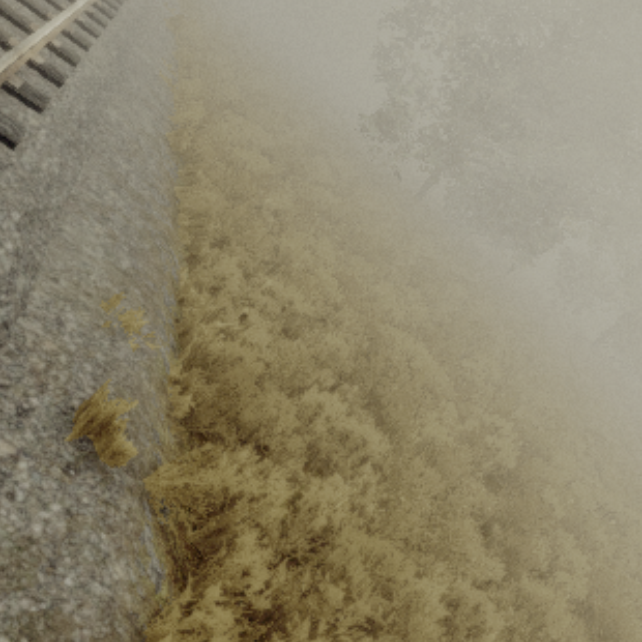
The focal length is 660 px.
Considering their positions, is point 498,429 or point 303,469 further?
point 498,429

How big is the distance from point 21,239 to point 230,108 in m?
12.4

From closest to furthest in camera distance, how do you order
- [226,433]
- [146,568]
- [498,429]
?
[146,568] < [226,433] < [498,429]

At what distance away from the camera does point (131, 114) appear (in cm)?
954

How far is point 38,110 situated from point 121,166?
111 cm

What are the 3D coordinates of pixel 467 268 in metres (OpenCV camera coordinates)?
(5.38, -1.95, 23.80)

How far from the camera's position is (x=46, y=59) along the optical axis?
8.33 m

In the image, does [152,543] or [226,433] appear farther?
[226,433]

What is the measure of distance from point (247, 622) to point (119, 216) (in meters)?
4.05

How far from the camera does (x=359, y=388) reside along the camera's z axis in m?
8.00

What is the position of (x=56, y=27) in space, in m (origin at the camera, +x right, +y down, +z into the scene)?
(-3.42, -3.85, 8.96)

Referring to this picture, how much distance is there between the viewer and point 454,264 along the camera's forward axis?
894 inches

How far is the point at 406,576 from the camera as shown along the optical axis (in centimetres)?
481

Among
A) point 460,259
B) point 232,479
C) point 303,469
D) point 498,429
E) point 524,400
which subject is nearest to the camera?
point 232,479

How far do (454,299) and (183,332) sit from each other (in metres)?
12.5

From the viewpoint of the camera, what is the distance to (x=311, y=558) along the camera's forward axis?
5.35 metres

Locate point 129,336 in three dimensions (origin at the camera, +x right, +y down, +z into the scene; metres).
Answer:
(-1.41, 0.11, 5.07)

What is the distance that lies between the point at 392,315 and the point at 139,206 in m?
5.55

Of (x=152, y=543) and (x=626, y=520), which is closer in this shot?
(x=152, y=543)

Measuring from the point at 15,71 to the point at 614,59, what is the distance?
26.6 meters

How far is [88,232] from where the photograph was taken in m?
5.84

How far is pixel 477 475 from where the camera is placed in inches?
359
